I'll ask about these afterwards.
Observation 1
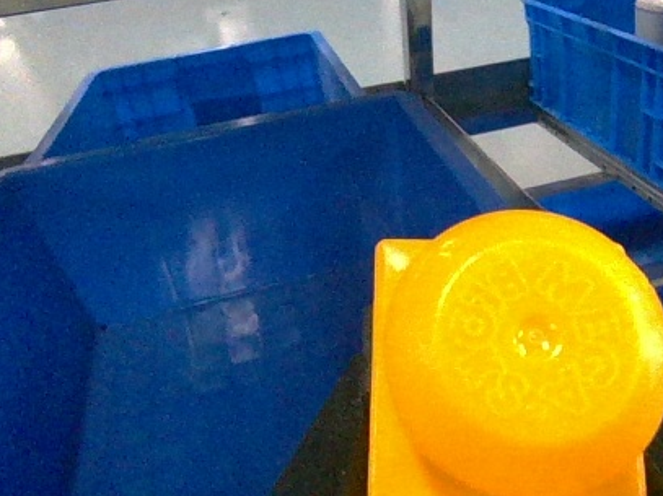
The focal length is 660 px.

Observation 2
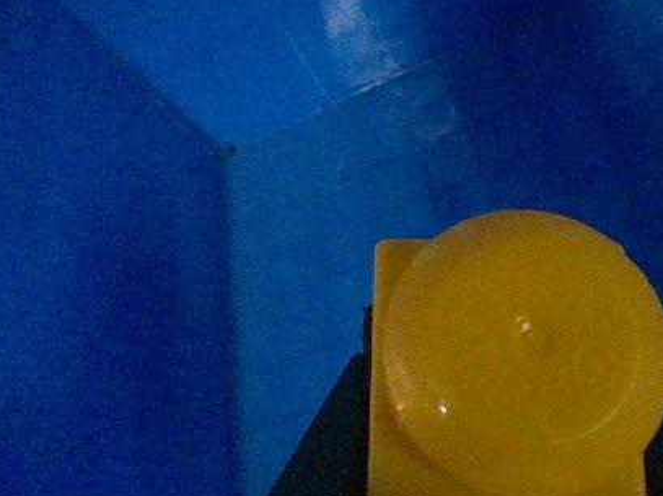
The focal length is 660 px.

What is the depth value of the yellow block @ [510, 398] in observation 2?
6 cm.
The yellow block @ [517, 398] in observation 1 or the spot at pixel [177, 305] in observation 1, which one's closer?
The yellow block @ [517, 398] in observation 1.
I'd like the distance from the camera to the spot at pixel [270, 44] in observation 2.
37 cm.
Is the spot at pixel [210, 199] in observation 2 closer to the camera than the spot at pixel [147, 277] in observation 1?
Yes.
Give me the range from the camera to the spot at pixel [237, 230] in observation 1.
63 cm.
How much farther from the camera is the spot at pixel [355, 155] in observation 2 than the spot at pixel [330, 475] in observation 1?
31 cm.
